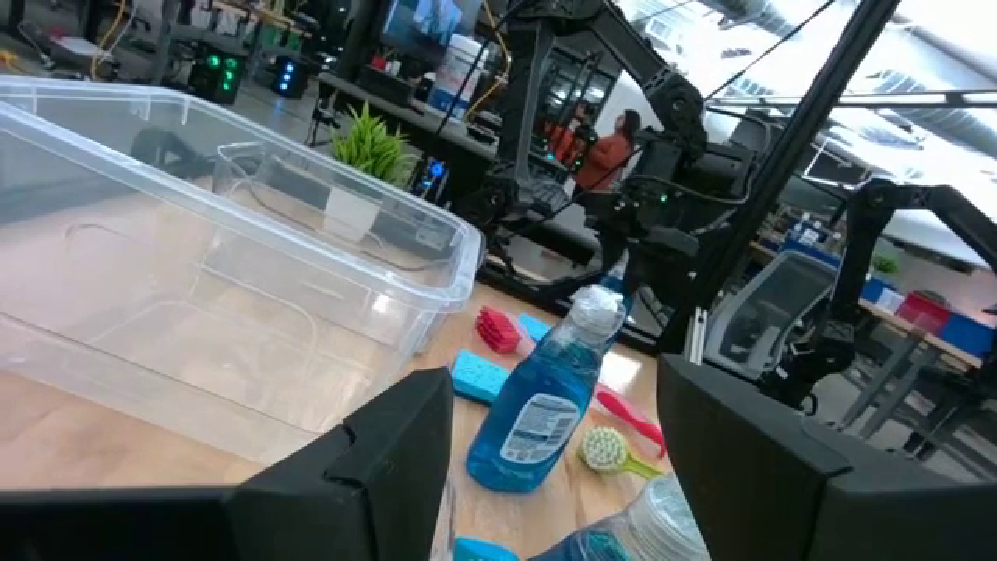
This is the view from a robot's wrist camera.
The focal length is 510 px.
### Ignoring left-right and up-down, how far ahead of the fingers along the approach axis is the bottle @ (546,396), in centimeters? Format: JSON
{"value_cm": 19.9}

